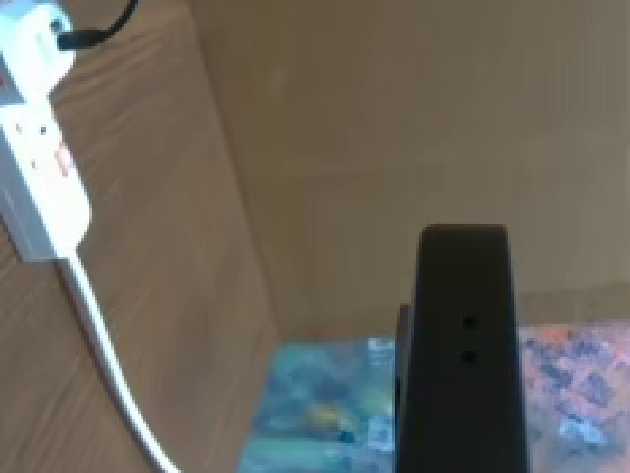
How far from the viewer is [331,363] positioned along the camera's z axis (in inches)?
44.02

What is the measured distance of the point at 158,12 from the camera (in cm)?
82.0

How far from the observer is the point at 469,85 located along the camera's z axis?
2.926 feet

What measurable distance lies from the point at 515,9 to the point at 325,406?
1.857ft

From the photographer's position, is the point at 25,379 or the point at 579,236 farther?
the point at 579,236

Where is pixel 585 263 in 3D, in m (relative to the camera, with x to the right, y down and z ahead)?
(0.307, 0.030, 0.964)

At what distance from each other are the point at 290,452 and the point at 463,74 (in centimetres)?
57.8

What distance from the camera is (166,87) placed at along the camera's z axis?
81.8cm

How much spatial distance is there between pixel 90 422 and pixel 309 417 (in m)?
0.57

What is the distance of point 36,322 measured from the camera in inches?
22.56

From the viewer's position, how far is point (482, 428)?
0.291 ft

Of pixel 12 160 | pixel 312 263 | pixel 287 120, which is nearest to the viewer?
pixel 12 160

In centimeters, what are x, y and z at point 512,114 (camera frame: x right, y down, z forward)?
(20.5, -12.6, 89.9)

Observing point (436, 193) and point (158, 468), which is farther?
point (436, 193)

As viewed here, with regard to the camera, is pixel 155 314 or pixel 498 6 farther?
pixel 498 6

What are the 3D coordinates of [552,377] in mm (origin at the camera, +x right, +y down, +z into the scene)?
(295, 174, 1055)

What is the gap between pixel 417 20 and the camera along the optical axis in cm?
87.1

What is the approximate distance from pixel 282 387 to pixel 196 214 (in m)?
0.37

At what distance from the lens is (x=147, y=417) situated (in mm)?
702

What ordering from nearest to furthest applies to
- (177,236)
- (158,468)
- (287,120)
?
(158,468) < (177,236) < (287,120)

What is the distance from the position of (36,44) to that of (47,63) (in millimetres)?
12

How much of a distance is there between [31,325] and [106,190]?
0.478ft

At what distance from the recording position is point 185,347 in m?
0.79
